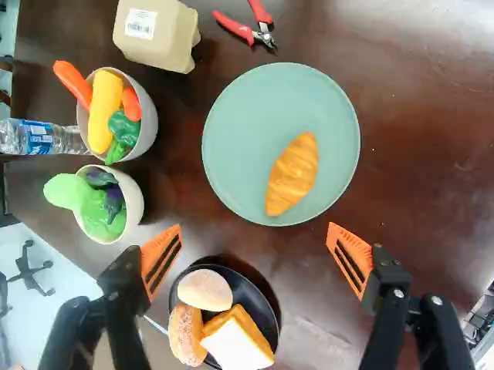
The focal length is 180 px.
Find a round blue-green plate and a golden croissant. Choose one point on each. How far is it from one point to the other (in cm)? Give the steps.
Round blue-green plate: at (243, 127), depth ≈ 31.6 cm
Golden croissant: at (292, 174), depth ≈ 26.8 cm
Difference across the image ≈ 11.3 cm
Depth difference = 31.6 − 26.8 = 4.8 cm
Total distance = √(difference across the image² + depth difference²) = √(11.3² + 4.8²) = 12.3 cm
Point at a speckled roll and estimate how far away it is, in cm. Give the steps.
Location: (186, 335)
Edge pixels: (169, 337), (201, 333)
Size in the image = √((201 − 169)² + (337 − 333)²) = 32 px
True size ≈ 6.4 cm
Distance from the camera = focal length × true size ÷ size in the image = 180 × 6.4 ÷ 32 = 36.0 cm
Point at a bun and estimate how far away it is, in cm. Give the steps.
Location: (204, 290)
Edge pixels: (179, 281), (232, 297)
Size in the image = √((232 − 179)² + (297 − 281)²) = 55 px
True size ≈ 10.7 cm
Distance from the camera = focal length × true size ÷ size in the image = 180 × 10.7 ÷ 55 = 35.0 cm
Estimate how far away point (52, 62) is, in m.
0.444
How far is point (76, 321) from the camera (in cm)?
9.1
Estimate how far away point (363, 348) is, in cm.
32.1
